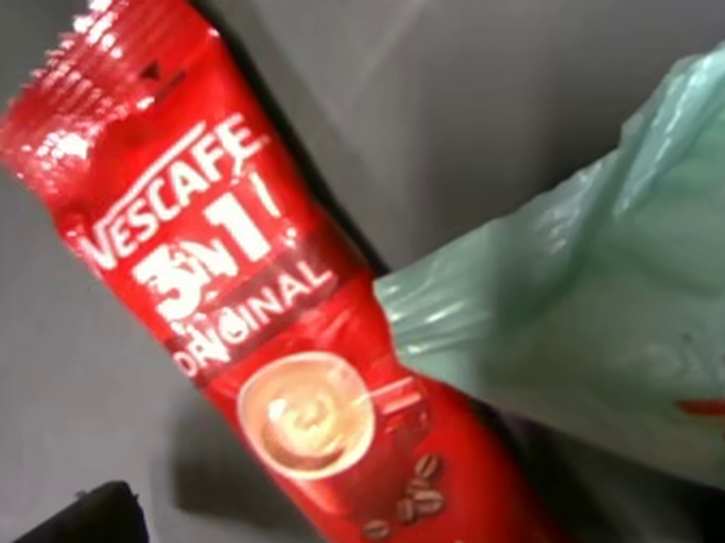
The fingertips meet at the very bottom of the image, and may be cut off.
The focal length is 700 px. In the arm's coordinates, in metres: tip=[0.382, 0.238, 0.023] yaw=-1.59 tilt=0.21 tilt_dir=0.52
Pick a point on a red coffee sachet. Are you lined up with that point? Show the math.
Red coffee sachet: at (279, 378)
Spot straight below the gripper: (424, 518)
Offset right in the picture ≈ -0.017 m
Offset up in the picture ≈ 0.023 m
Picture right, in the arm's axes = (cos(yaw), sin(yaw)) = (cos(-1.59), sin(-1.59)) = (-0.019, -1.000)
Picture up, in the arm's axes = (-sin(yaw), cos(yaw)) = (1.000, -0.019)
Move = offset right × picture right + offset up × picture up = -0.017 × (-0.019, -1.000) + 0.023 × (1.000, -0.019) = (0.023, 0.017) m
Target = tip + move = (0.382, 0.238) + (0.023, 0.017) = (0.405, 0.255) m
Distance to move = √(0.023² + 0.017²) = 0.029 m
Lined up (within 0.02 m)? 0.029 ≥ 0.02, so no
